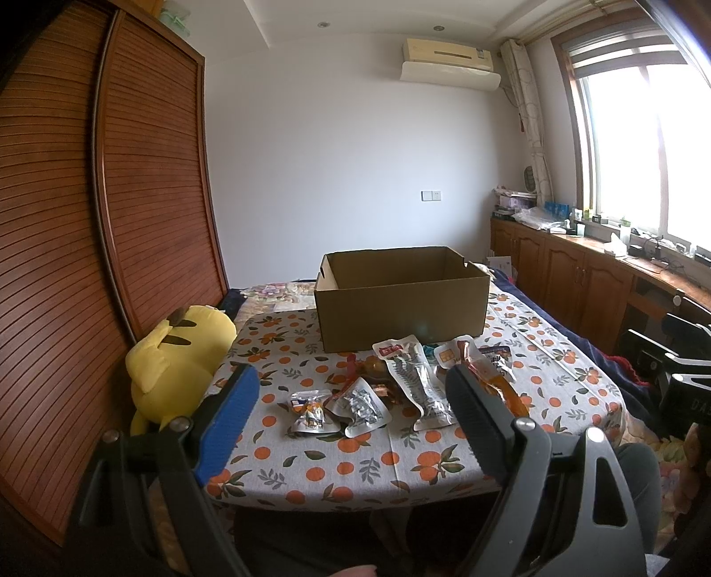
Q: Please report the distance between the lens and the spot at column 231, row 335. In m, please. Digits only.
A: 0.713
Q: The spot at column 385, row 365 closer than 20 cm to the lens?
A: no
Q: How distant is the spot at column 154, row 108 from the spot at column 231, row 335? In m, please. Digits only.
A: 0.880
